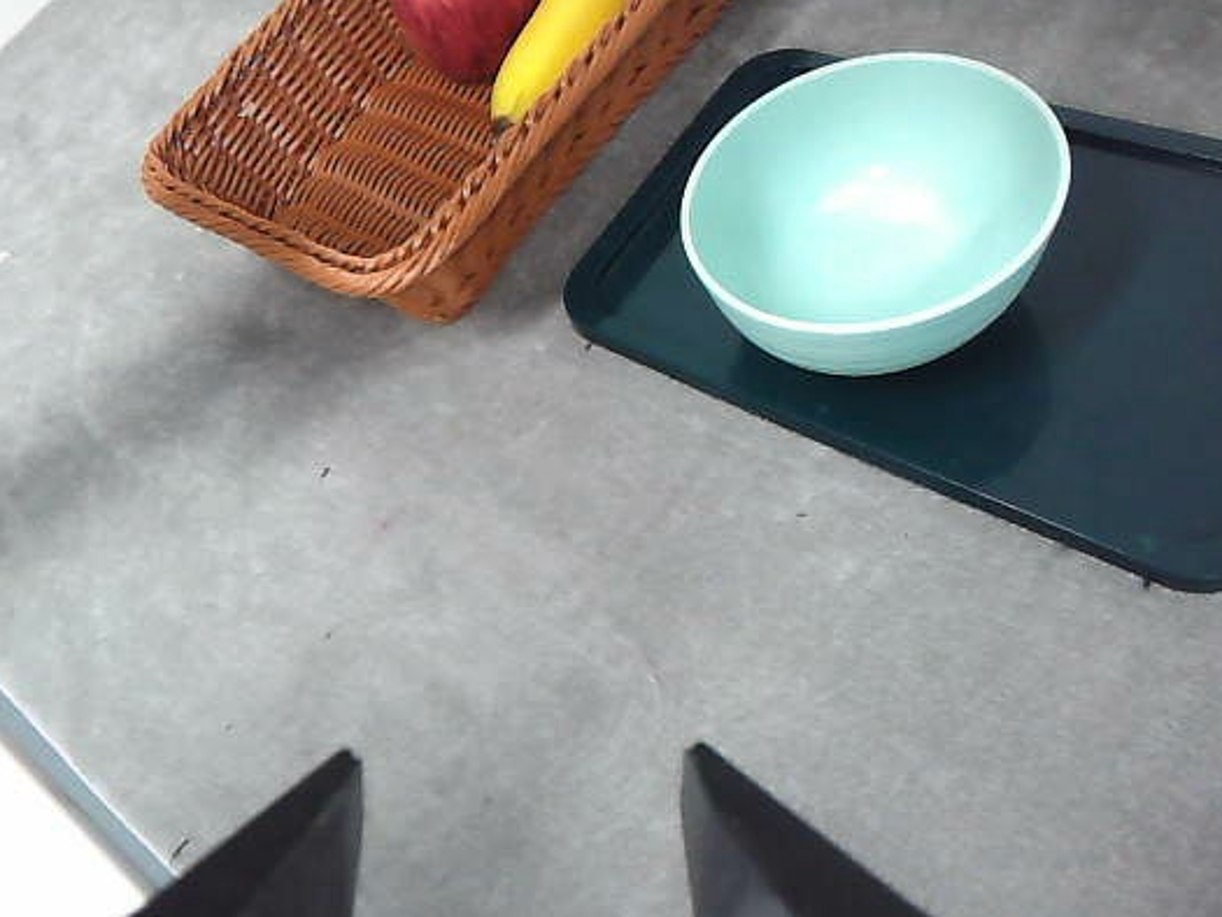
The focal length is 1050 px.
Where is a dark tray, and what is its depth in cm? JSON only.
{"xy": [1085, 422], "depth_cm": 33.8}
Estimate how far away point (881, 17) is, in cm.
46.3
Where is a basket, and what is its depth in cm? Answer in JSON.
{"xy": [324, 150], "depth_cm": 53.6}
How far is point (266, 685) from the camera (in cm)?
40.1
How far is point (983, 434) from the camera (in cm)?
34.8
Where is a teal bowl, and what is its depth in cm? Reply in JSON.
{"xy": [874, 208], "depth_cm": 39.7}
